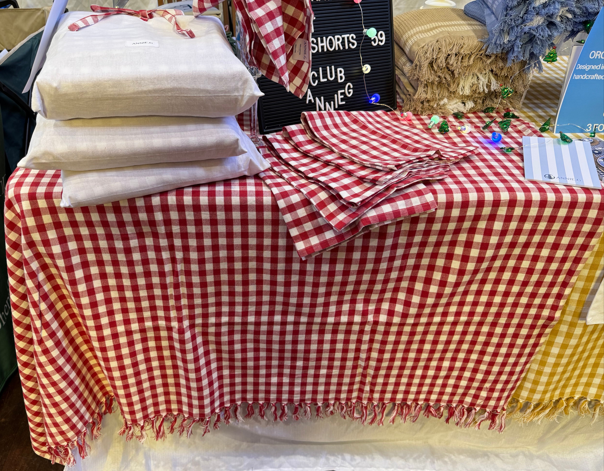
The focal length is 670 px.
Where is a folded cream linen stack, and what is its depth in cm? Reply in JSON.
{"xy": [139, 109], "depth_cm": 110.2}
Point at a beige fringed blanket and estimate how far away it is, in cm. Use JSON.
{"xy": [449, 64], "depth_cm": 144.6}
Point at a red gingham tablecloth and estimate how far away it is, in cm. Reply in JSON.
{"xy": [284, 312], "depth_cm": 132.5}
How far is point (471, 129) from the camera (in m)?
1.445
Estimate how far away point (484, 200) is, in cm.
121.3
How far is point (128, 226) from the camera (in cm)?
119.4
